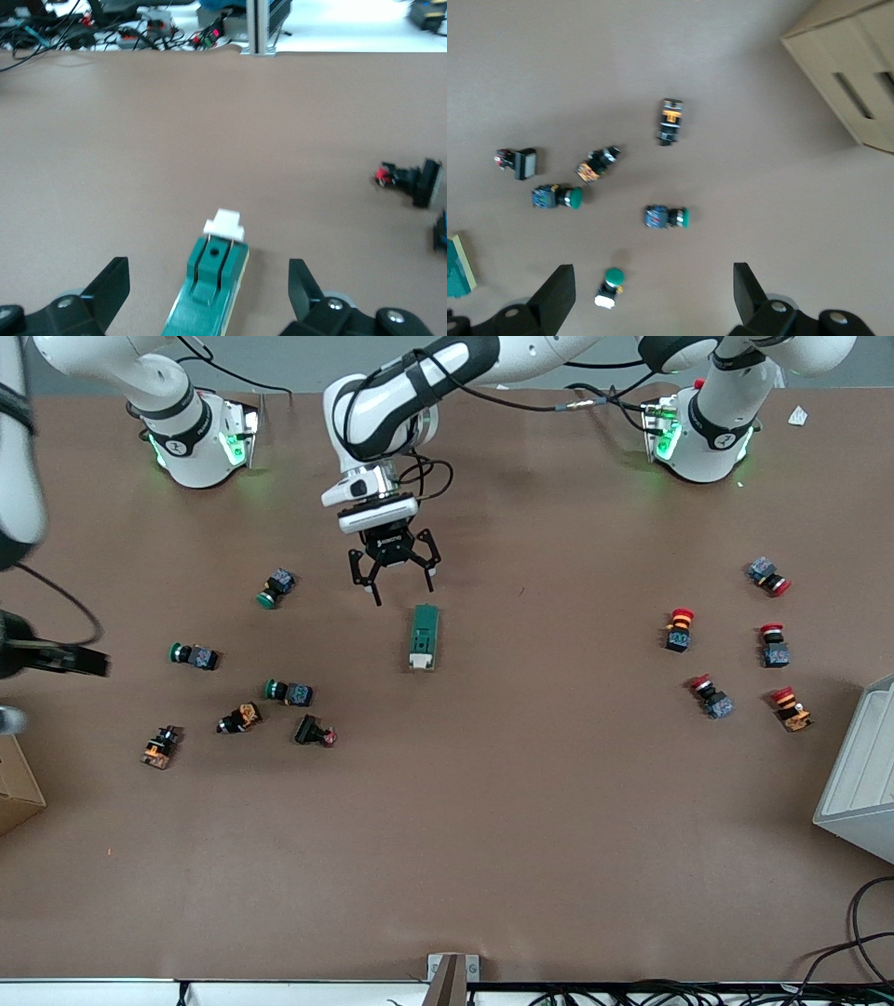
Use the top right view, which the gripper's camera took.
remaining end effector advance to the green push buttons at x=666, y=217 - 0.321 meters.
